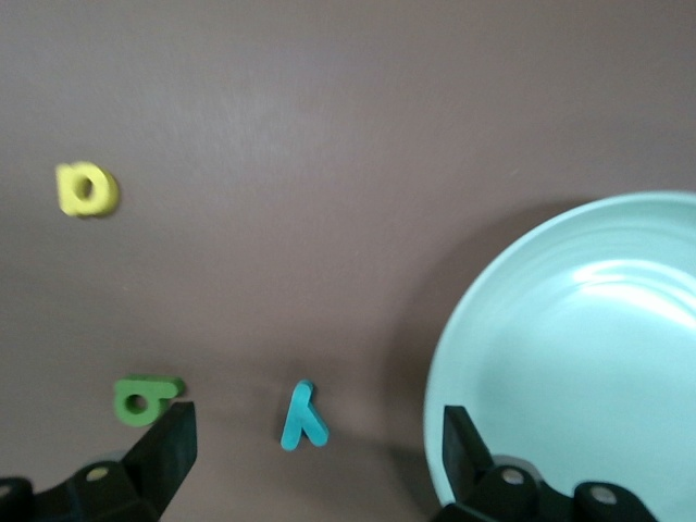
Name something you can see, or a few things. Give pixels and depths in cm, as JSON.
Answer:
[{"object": "olive-green letter", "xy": [141, 399], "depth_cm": 21.8}, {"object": "yellow stemmed letter", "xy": [84, 188], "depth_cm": 21.4}]

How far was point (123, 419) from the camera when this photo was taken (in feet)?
0.70

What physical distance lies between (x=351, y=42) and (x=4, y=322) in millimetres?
231

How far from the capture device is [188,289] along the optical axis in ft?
0.71

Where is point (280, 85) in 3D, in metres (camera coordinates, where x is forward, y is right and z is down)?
(0.209, -0.035, -0.089)

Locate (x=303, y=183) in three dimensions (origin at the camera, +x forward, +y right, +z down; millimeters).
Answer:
(211, -23, -40)

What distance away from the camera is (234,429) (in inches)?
8.59

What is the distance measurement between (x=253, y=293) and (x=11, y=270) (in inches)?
5.08

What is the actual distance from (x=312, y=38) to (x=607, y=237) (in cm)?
17.1

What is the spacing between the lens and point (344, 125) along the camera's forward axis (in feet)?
0.69

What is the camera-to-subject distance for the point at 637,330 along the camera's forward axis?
20.3 cm

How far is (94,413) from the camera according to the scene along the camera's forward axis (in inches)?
8.68

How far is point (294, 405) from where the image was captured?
0.21 metres

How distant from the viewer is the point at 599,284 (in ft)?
0.66

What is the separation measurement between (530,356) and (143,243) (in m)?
0.20
